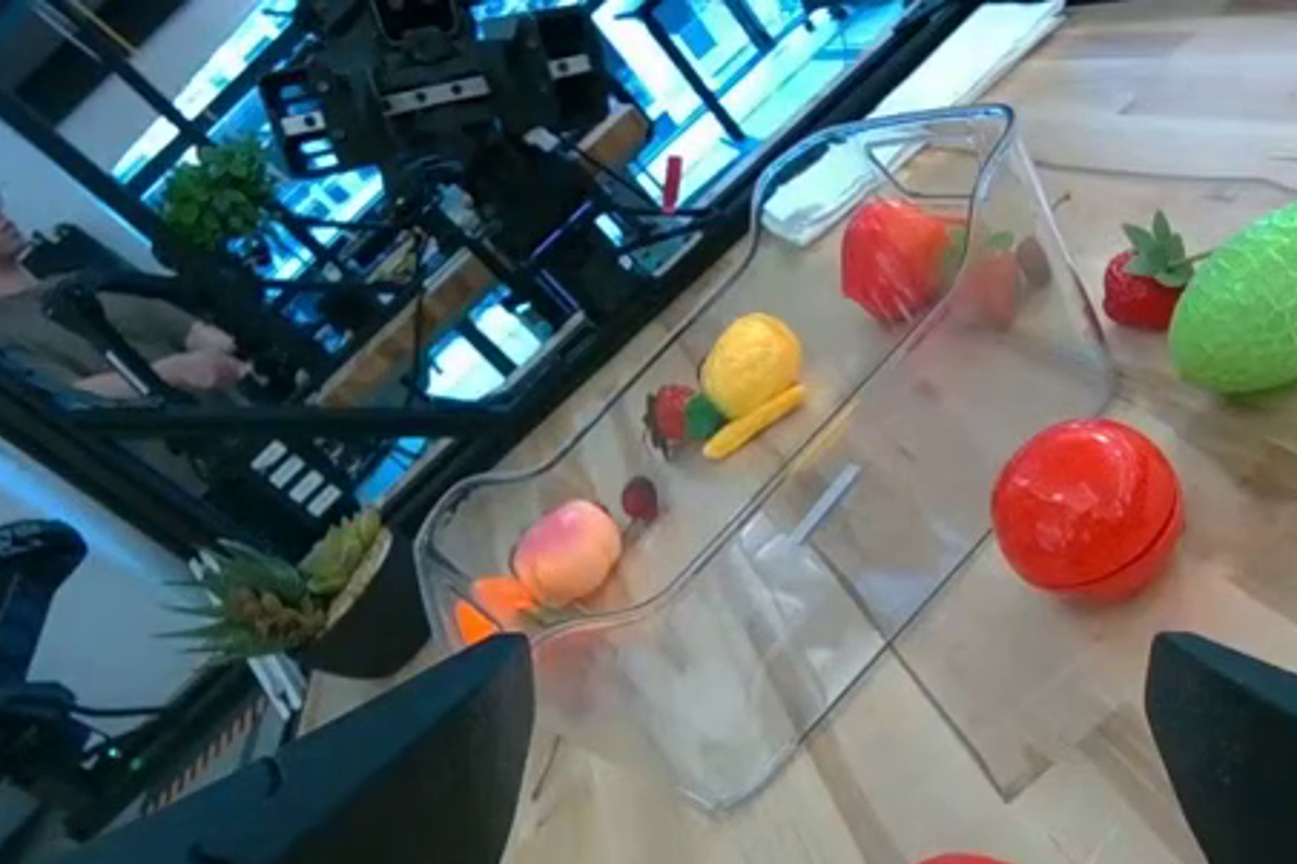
- If you cut the photo vertically between the green fruit at 1289,291 and the red ball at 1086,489, would the red ball be on the right-hand piece?
- No.
- In image coordinates where y increases downward, which object has the smaller y value: the red ball or the green fruit at 1289,291?
- The green fruit.
- After a quarter turn to the left, which edge would the green fruit at 1289,291 be closer to, the bottom or top?
- Top.
- Which way, left or right, should the red ball be pushed, as seen from the camera, to bring it to the middle of the picture?
- Left.
